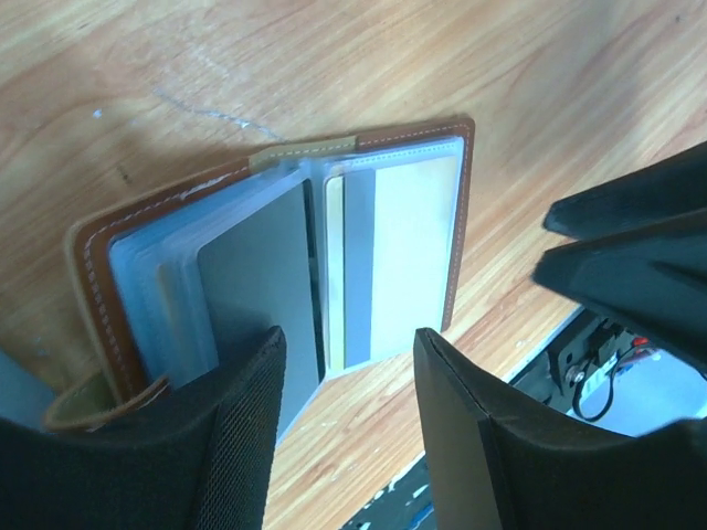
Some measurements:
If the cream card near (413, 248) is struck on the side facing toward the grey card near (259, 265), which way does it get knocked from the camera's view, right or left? right
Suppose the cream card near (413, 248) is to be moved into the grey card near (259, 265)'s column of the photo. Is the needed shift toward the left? yes
